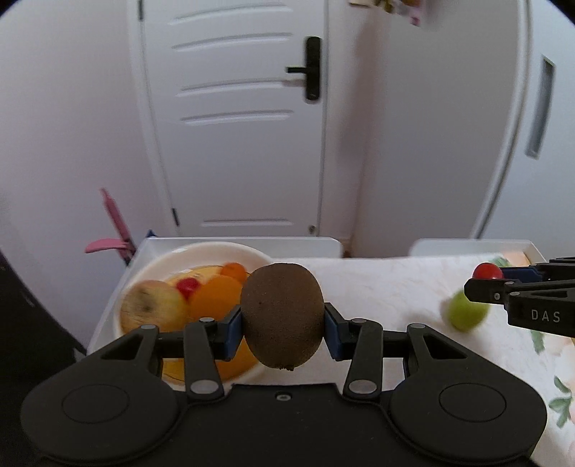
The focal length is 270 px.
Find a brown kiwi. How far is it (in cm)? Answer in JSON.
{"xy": [282, 299], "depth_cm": 13.0}
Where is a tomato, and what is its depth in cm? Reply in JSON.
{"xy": [486, 269], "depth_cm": 15.6}
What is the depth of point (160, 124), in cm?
102.5
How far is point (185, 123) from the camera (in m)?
1.034
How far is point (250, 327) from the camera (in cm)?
13.0
